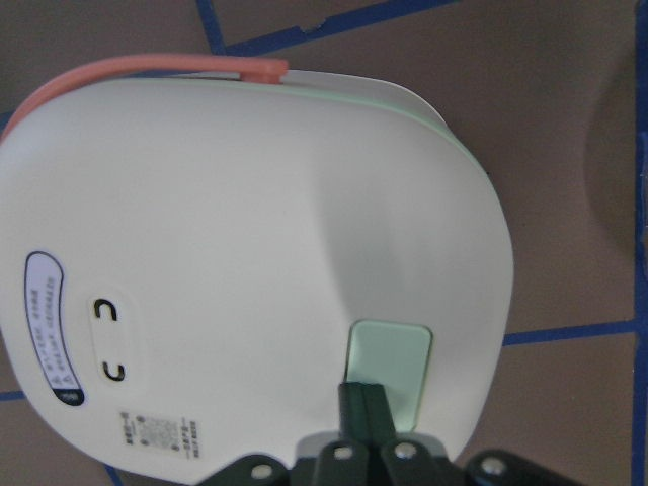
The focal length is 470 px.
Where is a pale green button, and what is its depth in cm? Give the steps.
Position in the image: (388, 351)
Endpoints: (346, 368), (423, 381)
Apparent size = √((423 − 346)² + (381 − 368)²) = 78 px
Real size ≈ 2.5 cm
Distance = focal length × real size ÷ apparent size = 470 × 2.5 ÷ 78 = 15.1 cm
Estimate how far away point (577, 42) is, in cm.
26.6
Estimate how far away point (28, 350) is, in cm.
16.8
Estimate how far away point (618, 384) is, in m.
0.35
